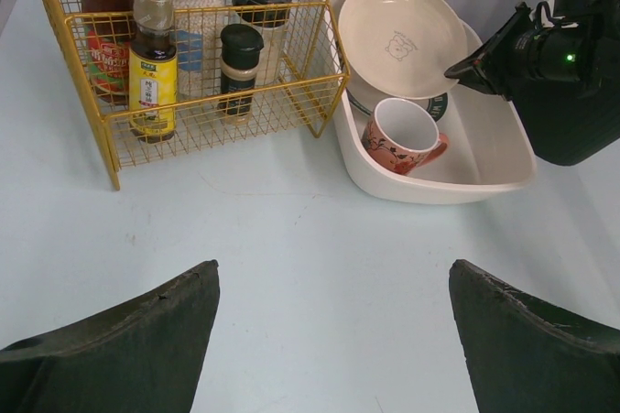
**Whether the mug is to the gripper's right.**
Yes

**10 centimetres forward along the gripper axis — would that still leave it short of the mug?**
Yes

